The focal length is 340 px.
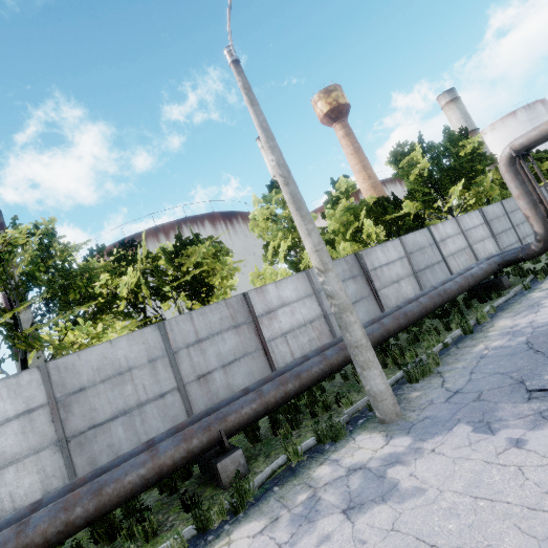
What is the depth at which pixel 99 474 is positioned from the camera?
669 cm

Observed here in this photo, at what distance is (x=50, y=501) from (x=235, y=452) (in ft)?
10.9

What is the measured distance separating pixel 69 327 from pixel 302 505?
8868 millimetres

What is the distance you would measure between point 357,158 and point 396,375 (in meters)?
69.0

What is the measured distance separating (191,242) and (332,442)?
31.6 ft

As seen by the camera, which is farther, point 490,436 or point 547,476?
point 490,436

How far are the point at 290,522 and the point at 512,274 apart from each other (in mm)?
15858

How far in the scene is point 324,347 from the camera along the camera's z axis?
33.0 feet

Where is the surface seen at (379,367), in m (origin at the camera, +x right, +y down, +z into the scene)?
(2.10, 1.82, 6.83)

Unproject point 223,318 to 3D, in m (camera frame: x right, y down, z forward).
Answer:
(-1.60, 1.36, 10.75)

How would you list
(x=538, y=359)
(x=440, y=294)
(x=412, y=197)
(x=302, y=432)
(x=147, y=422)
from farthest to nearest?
(x=412, y=197) → (x=440, y=294) → (x=147, y=422) → (x=302, y=432) → (x=538, y=359)

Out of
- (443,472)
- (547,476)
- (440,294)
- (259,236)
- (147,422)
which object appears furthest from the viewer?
(259,236)

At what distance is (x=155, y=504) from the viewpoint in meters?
7.48

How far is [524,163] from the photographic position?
1310cm

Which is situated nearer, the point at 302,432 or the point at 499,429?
the point at 499,429

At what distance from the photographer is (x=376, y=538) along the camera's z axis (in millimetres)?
4088

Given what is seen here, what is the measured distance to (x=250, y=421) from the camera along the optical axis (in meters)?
7.39

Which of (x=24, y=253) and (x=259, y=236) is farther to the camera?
(x=259, y=236)

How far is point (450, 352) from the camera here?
30.3 feet

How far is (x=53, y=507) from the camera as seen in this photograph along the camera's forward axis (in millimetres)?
5599

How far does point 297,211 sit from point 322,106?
73.7 m

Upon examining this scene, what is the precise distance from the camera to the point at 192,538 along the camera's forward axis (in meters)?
5.65

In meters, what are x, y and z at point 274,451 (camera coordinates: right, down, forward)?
(0.00, 3.84, 7.66)
